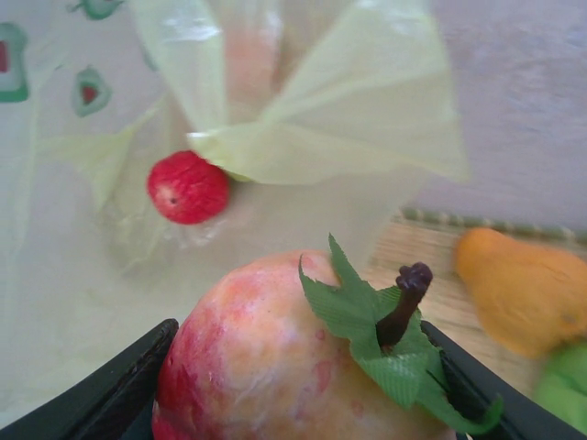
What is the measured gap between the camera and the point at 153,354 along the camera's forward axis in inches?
2.97

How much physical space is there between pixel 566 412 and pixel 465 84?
258 millimetres

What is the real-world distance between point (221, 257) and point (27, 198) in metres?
0.29

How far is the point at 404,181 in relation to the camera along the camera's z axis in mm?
303

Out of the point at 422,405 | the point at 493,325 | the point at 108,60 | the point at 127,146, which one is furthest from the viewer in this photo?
the point at 108,60

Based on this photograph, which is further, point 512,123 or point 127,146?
point 127,146

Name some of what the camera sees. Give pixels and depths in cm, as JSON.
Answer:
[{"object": "red apple", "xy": [266, 357], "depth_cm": 6.2}, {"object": "green fruit", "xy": [564, 390], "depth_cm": 17.6}, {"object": "orange fruit", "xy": [524, 288], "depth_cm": 19.0}, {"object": "strawberry", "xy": [188, 186], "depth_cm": 30.8}]

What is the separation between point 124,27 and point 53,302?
38.4cm

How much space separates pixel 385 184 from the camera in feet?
1.01

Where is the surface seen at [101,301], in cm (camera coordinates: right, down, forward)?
(-18.7, 8.2, 35.3)

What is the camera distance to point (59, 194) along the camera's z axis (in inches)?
16.76

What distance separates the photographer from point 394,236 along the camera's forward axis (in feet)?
0.90

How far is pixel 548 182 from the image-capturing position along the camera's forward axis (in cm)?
26.9

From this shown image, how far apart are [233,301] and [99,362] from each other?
32.7cm

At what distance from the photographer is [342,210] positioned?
31.1 cm

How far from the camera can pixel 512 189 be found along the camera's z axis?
275 millimetres

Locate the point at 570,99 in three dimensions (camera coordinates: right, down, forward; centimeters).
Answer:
(22.3, -9.4, 28.5)

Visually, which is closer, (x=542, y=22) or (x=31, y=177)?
(x=542, y=22)
